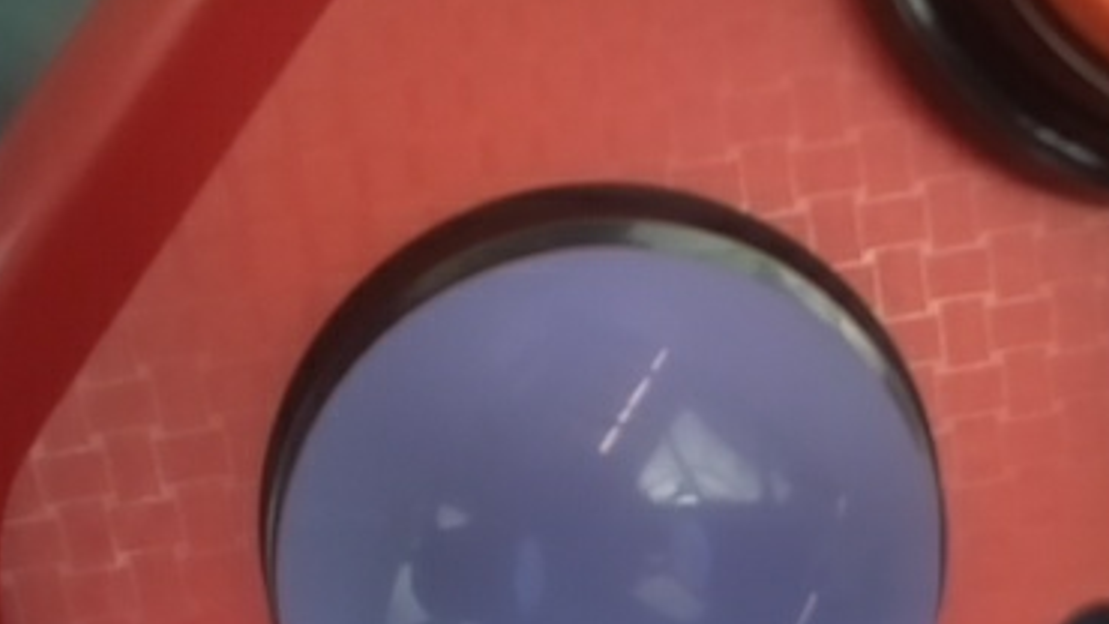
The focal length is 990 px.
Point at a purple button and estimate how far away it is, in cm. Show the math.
Position in the image: (609, 568)
Edges: (268, 543), (942, 543)
Apparent size = 942 - 268 = 674 px
Physical size ~ 7.0 cm
Distance from the camera = focal length * physical size / apparent size = 990 * 7.0 / 674 = 10.3 cm
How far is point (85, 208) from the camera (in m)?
0.11
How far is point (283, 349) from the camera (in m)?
0.13
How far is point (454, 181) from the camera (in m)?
0.13
